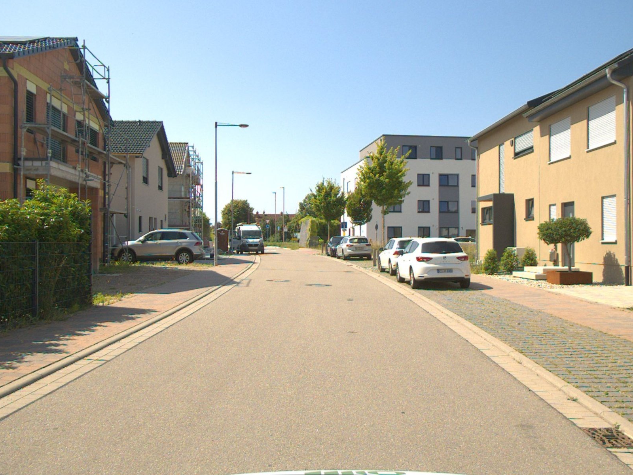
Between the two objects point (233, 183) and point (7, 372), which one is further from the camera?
point (233, 183)

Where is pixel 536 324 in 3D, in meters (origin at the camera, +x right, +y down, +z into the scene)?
(3.88, 1.46, 11.25)

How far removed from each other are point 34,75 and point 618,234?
1822cm

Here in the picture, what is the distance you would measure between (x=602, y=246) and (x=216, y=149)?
17519 mm

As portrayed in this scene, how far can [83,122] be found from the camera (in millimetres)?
21010

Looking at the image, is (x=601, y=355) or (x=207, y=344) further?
(x=207, y=344)

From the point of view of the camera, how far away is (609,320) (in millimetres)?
11397

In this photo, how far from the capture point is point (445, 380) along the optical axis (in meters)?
7.12

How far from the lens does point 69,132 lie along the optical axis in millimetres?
22753

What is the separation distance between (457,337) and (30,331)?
645 centimetres

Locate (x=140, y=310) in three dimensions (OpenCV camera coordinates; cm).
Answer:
(-341, 134, 1239)

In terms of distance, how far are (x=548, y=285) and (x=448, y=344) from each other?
10310mm

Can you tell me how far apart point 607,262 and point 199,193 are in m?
42.3

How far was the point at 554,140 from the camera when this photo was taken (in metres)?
23.9

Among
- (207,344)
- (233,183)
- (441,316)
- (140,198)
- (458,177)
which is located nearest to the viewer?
(207,344)

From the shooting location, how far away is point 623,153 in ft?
61.3

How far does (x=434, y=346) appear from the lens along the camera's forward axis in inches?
360

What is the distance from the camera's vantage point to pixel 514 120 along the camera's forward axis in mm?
27962

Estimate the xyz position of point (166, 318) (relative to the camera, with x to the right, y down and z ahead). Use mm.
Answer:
(-2718, 1398, 11583)

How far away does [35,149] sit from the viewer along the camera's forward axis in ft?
64.3

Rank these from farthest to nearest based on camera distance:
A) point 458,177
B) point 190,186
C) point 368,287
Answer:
point 458,177, point 190,186, point 368,287

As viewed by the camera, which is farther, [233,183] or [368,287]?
[233,183]

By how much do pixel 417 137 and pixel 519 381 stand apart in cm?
6664
